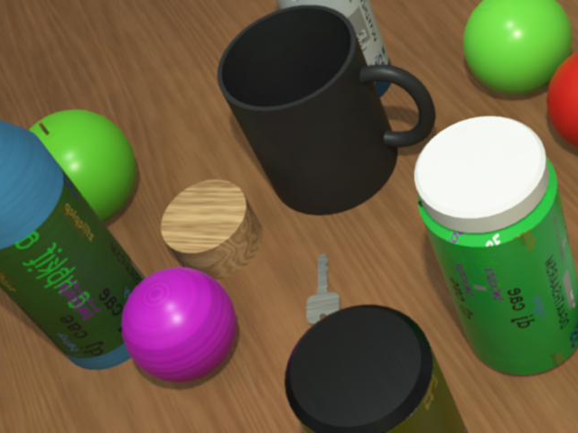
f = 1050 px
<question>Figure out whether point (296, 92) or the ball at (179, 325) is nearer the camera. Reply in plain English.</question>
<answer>It looks like the ball at (179, 325) is nearer.</answer>
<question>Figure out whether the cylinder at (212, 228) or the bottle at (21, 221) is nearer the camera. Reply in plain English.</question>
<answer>It looks like the bottle is nearer.</answer>
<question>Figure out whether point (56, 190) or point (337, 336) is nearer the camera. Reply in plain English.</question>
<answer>It looks like point (337, 336) is nearer.</answer>
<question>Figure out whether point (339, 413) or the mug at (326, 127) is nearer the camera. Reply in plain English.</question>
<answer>It looks like point (339, 413) is nearer.</answer>
